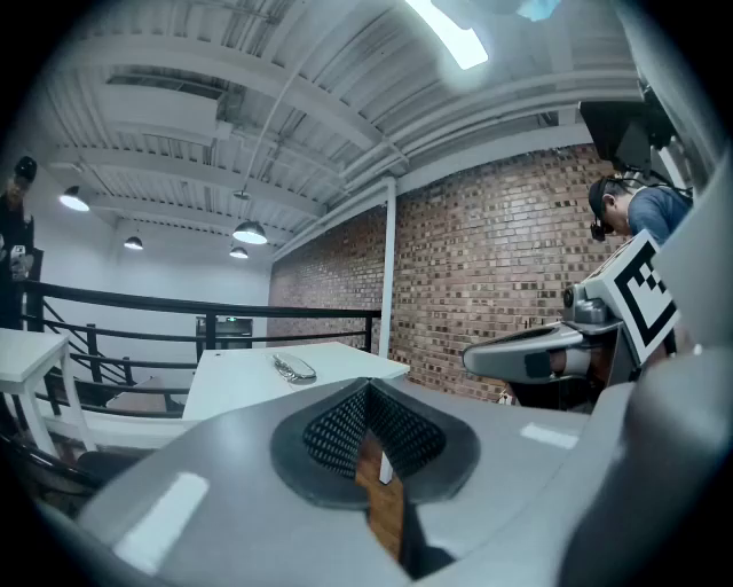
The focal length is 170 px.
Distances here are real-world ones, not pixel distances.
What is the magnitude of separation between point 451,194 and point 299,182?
2.425m

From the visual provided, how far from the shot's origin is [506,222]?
1096mm

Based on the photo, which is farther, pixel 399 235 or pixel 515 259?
pixel 399 235

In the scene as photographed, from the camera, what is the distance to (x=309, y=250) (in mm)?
4243

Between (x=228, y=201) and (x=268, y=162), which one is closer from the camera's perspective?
(x=268, y=162)

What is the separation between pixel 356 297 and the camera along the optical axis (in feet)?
8.527

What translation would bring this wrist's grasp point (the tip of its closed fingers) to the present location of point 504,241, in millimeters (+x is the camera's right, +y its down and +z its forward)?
(1093, -459, 1006)

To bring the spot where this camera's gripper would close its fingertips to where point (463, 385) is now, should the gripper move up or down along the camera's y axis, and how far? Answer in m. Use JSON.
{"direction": "down", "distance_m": 0.756}

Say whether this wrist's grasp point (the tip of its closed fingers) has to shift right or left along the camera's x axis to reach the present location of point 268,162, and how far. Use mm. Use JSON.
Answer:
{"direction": "left", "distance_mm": 1419}

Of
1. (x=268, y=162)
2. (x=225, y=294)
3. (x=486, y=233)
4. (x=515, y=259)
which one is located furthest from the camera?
(x=225, y=294)

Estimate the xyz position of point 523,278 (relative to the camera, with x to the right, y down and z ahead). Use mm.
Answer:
(1161, -106, 995)

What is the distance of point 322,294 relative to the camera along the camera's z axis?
137.06 inches

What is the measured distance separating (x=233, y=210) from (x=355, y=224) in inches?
119.34

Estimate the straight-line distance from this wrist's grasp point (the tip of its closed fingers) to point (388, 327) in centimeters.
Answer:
184.0

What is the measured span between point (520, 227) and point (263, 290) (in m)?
6.266

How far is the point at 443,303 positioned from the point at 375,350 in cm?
105.7

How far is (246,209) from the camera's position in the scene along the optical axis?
128.12 inches

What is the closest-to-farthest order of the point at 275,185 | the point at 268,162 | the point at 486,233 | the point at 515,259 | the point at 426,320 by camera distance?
the point at 515,259 < the point at 486,233 < the point at 426,320 < the point at 268,162 < the point at 275,185

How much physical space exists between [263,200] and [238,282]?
3.540m

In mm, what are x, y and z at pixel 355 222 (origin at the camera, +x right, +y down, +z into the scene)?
(-161, -1188, 2817)

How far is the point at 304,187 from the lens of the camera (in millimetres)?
2675

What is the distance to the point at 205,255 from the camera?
4.038 m

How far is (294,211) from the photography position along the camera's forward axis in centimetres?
356.1

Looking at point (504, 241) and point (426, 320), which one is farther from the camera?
point (426, 320)

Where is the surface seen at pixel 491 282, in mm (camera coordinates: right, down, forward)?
(1009, -79, 1191)

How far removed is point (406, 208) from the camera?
1949 mm

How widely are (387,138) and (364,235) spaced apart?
138.6 centimetres
